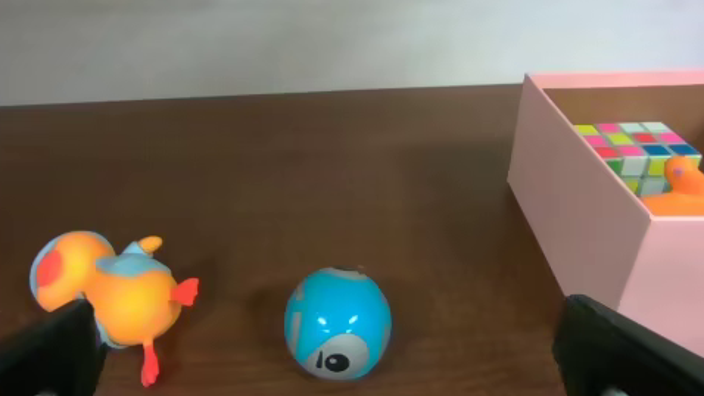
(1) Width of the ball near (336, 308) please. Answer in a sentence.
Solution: A grasp on the ball near (336, 308) requires a jaw opening of about 5.6 centimeters.
